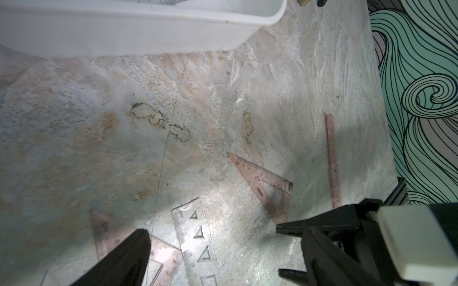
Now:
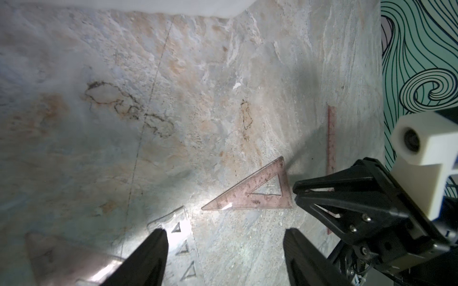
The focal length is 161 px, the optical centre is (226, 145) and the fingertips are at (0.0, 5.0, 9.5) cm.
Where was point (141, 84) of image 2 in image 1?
[167, 103]
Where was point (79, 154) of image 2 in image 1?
[125, 153]
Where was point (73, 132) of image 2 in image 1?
[121, 138]
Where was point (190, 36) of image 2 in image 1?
[201, 66]
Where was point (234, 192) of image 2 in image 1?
[240, 188]
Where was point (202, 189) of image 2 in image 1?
[213, 184]
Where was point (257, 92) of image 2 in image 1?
[257, 104]
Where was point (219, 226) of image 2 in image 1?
[228, 217]
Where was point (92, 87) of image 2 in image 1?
[134, 107]
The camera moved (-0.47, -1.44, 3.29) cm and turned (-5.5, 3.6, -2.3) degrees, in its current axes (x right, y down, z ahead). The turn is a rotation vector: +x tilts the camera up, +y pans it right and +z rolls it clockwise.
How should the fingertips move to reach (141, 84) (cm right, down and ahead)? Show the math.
Match in image 1: (167, 103)
Lens distortion: small
With the camera's turn undone = (167, 103) rotated by (5.5, -3.6, 2.3) degrees = (155, 82)
Disparity in x = 155 - 141 = 14 px
Pixels from centre = 155 - 226 = -71 px
Depth = (focal length * move right - pixels from centre * move ahead) / disparity = (161 * (-0.47) - (-71) * 3.29) / 14 = (-75.67 - (-233.59)) / 14 = 157.92 / 14 = 11.3 cm
Right of the camera: about -5.9 cm
Down from the camera: about -4.0 cm
Offset = (right, down, depth) - fingertips = (-5.9, -4.0, 11.3) - (0.0, 5.0, 9.5) = (-5.9, -9.0, 1.8) cm
If I closed now, would that point be between the fingertips? no
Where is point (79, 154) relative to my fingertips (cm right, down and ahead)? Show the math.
Match in image 1: (125, 153)
Lens distortion: small
With the camera's turn undone = (125, 153) rotated by (5.5, -3.6, 2.3) degrees = (110, 133)
Disparity in x = 110 - 79 = 31 px
Pixels from centre = 110 - 226 = -116 px
Depth = (focal length * move right - pixels from centre * move ahead) / disparity = (161 * (-0.47) - (-116) * 3.29) / 31 = (-75.67 - (-381.64)) / 31 = 305.97 / 31 = 9.9 cm
Right of the camera = (x - centre x) * depth / focal length = (79 - 226) * 9.9 / 161 = -9.0 cm
Down from the camera = (y - centre y) * depth / focal length = (154 - 145) * 9.9 / 161 = 0.6 cm
Offset = (right, down, depth) - fingertips = (-9.0, 0.6, 9.9) - (0.0, 5.0, 9.5) = (-9.0, -4.4, 0.4) cm
If I closed now, would that point be between the fingertips? no
